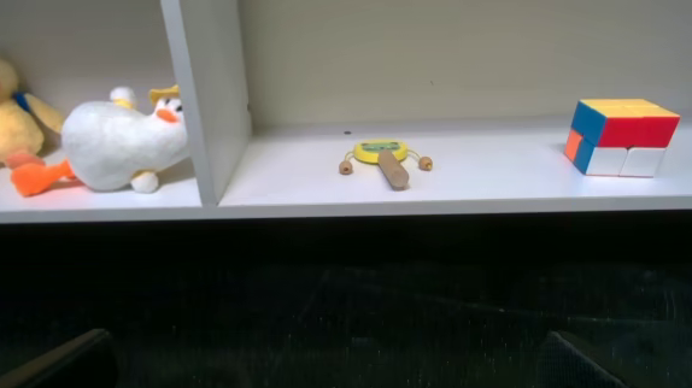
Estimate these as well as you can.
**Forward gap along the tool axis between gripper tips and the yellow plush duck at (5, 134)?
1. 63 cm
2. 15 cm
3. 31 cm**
3.

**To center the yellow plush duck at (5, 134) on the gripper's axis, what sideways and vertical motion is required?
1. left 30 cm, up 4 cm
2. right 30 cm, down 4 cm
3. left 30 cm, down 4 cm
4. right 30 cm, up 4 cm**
3.

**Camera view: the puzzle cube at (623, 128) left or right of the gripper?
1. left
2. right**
2.

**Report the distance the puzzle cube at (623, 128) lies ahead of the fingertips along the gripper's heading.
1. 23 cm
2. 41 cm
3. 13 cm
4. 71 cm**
1.

